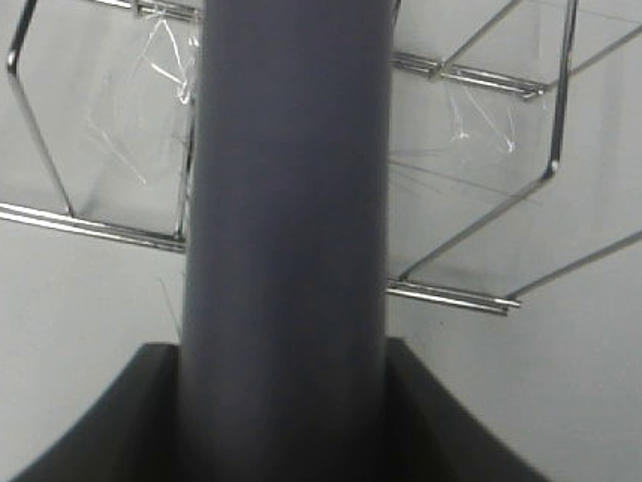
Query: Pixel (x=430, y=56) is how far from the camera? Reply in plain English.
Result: Roughly 10.9 inches.
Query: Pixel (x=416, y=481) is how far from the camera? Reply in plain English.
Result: Roughly 3.6 inches.
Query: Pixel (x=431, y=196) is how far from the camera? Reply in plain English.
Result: Roughly 10.5 inches.
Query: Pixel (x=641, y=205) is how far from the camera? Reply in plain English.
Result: Roughly 11.0 inches.
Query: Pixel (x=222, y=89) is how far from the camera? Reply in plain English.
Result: Roughly 4.0 inches.
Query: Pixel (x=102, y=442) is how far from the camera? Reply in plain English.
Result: Roughly 3.4 inches.
